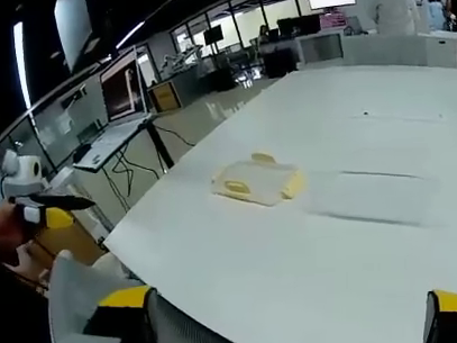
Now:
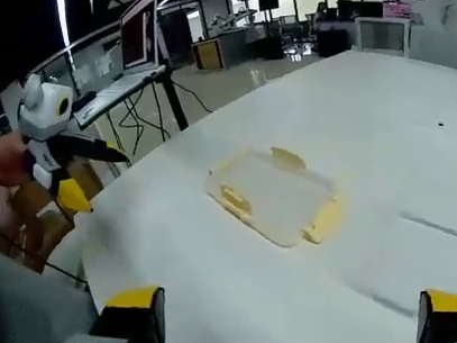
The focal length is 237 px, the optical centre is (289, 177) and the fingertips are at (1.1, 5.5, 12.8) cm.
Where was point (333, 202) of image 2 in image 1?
[295, 176]
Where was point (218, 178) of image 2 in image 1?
[219, 181]
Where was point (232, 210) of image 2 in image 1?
[235, 196]
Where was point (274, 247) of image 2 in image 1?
[263, 208]
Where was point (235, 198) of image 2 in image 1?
[237, 186]
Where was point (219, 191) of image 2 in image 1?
[224, 187]
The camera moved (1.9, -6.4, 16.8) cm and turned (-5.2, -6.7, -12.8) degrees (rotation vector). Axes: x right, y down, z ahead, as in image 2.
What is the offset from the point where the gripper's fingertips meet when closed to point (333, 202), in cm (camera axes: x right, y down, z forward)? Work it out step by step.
Same point in image 1: (295, 176)
Lens distortion: small
With the camera's turn undone = (295, 176) rotated by (5.2, 6.7, 12.8) degrees = (325, 159)
Shift in y = 159 - 202 = -43 px
Pixels from centre = 159 - 177 = -18 px
Depth = (focal length * move down - pixels from centre * move ahead) / shift = (237 * (-6.4) - (-18) * 16.8) / (-43) = (-1516.8 - (-302.4)) / (-43) = -1214.4 / (-43) = 28.2 cm
Right of the camera = (x - centre x) * depth / focal length = (333 - 289) * 28.2 / 237 = 5.2 cm
Down from the camera = (y - centre y) * depth / focal length = (202 - 177) * 28.2 / 237 = 3.0 cm
Offset = (right, down, depth) - fingertips = (5.2, 3.0, 28.2) - (1.1, 5.5, 12.8) = (4.1, -2.5, 15.4) cm
Is that point where the fingertips would close? no
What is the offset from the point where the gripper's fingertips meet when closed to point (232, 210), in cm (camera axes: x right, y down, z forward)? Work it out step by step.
Same point in image 1: (235, 196)
Lens distortion: small
With the camera's turn undone = (235, 196) rotated by (5.2, 6.7, 12.8) degrees = (263, 165)
Shift in y = 165 - 210 = -45 px
Pixels from centre = 165 - 177 = -12 px
Depth = (focal length * move down - pixels from centre * move ahead) / shift = (237 * (-6.4) - (-12) * 16.8) / (-45) = (-1516.8 - (-201.6)) / (-45) = -1315.2 / (-45) = 29.2 cm
Right of the camera: about -7.2 cm
Down from the camera: about 4.3 cm
Offset = (right, down, depth) - fingertips = (-7.2, 4.3, 29.2) - (1.1, 5.5, 12.8) = (-8.3, -1.2, 16.4) cm
Is that point where the fingertips would close? no
